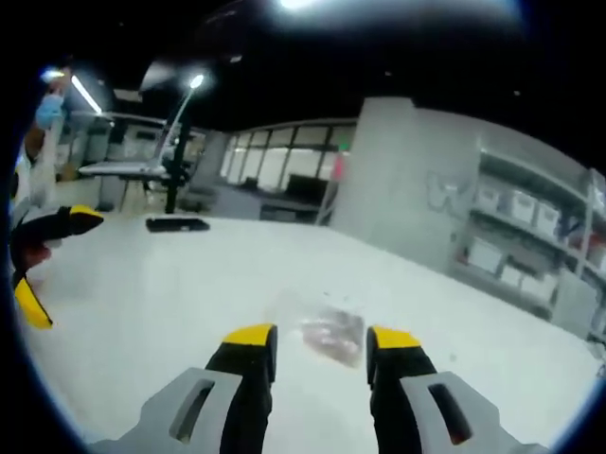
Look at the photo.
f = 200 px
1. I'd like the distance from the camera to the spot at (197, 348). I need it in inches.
5.5 inches
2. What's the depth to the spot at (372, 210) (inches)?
97.6 inches
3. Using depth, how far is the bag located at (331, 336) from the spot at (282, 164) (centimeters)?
439.9 centimeters
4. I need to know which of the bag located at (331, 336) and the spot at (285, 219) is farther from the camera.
The spot at (285, 219)
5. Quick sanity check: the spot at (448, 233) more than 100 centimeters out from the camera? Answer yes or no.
Yes
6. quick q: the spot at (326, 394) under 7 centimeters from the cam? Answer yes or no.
No
